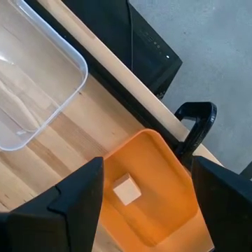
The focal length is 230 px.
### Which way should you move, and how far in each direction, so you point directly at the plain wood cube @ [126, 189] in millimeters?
left: 14 mm, down: 150 mm

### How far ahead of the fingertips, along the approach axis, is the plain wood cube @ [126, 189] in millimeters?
187 mm

